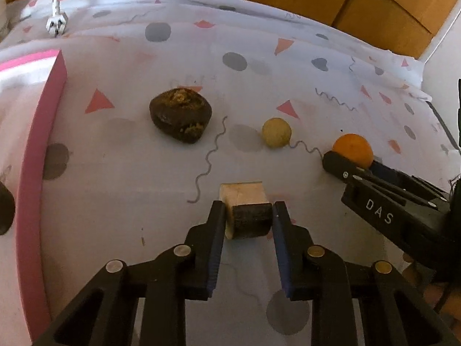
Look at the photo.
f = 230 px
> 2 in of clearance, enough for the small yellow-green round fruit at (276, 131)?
Yes.
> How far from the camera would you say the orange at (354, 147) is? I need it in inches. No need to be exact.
7 in.
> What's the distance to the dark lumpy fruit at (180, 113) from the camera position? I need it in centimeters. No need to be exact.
15 cm.
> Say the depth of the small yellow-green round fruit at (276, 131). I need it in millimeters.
176 mm.
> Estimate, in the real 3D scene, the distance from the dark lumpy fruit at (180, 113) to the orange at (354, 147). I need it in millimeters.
145 mm.
